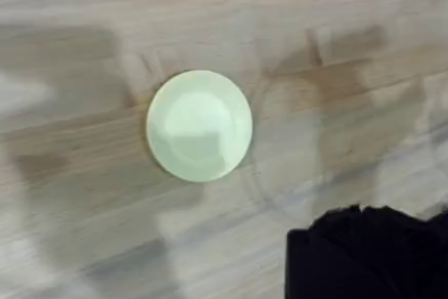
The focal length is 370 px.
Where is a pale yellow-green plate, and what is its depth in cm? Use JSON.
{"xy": [198, 113], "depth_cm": 38.7}
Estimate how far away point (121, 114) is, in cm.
35.1
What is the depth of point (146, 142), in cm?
36.9
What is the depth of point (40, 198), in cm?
32.8
